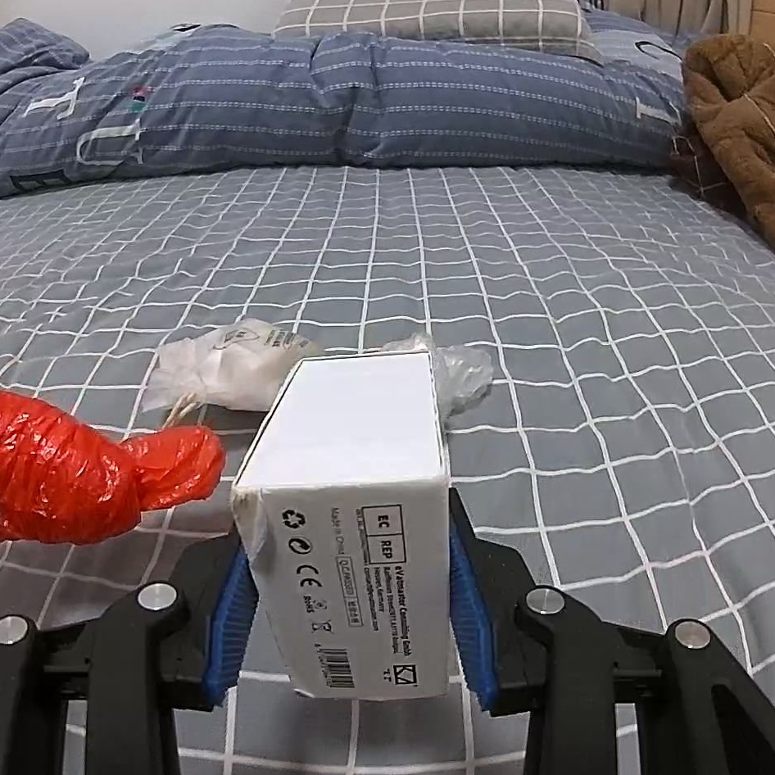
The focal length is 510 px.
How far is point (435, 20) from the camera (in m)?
0.735
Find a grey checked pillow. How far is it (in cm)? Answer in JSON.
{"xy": [523, 6], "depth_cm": 69.8}
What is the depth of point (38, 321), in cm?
40.9
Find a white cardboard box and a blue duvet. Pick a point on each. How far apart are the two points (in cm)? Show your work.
White cardboard box: pixel (342, 483), depth ≈ 8.9 cm
Blue duvet: pixel (23, 114), depth ≈ 74.3 cm
Offset across the image ≈ 86.1 cm
Depth offset = 74.3 - 8.9 = 65.4 cm
Total distance = sqrt(offset across the image^2 + depth offset^2) = sqrt(86.1^2 + 65.4^2) = 108.1 cm
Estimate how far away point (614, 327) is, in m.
0.362
